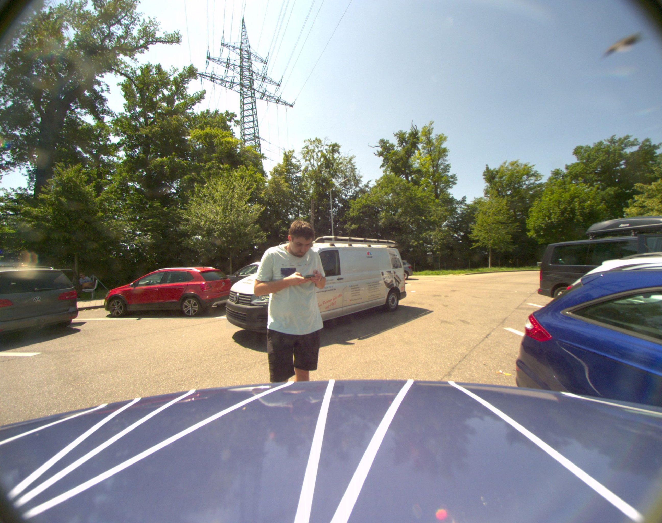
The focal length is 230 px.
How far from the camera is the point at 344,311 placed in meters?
5.28

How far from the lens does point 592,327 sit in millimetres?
1456

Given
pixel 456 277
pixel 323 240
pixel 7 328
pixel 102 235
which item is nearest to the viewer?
pixel 7 328

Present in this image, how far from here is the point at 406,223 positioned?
87.3 ft

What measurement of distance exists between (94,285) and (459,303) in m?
15.6

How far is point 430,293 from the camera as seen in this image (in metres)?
10.9

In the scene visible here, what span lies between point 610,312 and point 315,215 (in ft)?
93.5

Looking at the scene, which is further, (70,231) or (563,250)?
(70,231)

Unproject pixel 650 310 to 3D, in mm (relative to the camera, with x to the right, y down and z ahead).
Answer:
(1713, 251, 1250)

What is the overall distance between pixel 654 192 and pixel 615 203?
4782cm

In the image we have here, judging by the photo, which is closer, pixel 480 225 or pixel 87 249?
pixel 87 249

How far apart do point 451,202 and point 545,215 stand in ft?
38.1

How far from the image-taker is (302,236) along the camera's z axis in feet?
85.0

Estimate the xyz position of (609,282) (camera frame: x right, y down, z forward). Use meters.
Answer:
(4.09, 0.27, 3.43)

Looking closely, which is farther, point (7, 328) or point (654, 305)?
point (7, 328)

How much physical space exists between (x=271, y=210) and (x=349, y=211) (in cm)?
951

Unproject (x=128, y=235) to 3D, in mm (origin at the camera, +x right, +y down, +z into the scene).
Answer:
(-17332, -2467, 19809)

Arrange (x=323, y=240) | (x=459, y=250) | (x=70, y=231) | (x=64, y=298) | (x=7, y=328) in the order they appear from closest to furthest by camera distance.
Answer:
(x=7, y=328) < (x=64, y=298) < (x=70, y=231) < (x=323, y=240) < (x=459, y=250)

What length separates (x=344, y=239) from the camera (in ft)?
88.7

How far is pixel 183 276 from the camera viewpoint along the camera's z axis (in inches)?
274

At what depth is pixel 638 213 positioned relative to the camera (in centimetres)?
1518

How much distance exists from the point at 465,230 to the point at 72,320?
38365mm

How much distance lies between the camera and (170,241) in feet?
66.4
